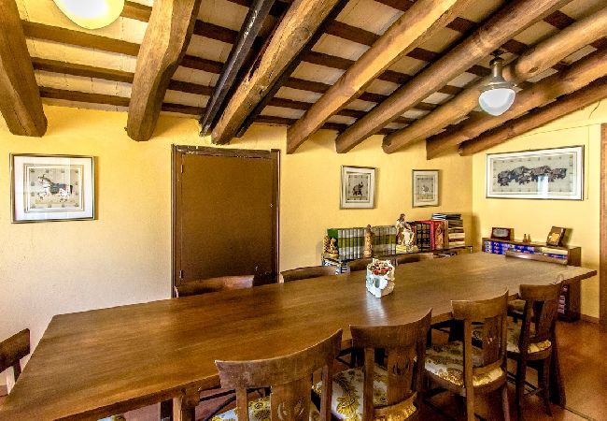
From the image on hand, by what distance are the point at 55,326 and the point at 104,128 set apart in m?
1.73

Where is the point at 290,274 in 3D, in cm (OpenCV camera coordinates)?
(-9, 48, 247)

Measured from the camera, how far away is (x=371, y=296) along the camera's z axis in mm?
2061

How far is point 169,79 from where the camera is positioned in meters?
2.00

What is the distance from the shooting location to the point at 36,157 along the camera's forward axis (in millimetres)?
2463

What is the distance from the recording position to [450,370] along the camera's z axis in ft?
5.90

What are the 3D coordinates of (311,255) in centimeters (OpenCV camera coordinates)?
(9, 51, 373)

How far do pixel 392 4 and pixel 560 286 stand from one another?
77.9 inches

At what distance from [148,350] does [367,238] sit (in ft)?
8.92

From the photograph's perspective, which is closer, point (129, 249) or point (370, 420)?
point (370, 420)

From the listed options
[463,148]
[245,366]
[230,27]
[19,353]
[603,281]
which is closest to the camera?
[245,366]

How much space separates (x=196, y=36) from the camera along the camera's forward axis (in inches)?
80.3

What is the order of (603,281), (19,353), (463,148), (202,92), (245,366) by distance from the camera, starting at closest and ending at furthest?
(245,366) → (19,353) → (202,92) → (603,281) → (463,148)

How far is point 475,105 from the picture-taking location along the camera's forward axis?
307 centimetres

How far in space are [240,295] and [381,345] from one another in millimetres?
1009

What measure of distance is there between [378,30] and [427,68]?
25.7 inches

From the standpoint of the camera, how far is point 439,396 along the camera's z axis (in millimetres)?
2428

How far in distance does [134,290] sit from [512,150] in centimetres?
476

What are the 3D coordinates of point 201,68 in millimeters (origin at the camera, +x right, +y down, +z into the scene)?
(-720, -996, 2314)

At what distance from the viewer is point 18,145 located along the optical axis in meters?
2.41

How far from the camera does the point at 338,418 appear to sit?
1.47 meters

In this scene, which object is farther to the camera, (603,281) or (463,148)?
(463,148)

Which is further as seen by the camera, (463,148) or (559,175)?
(463,148)
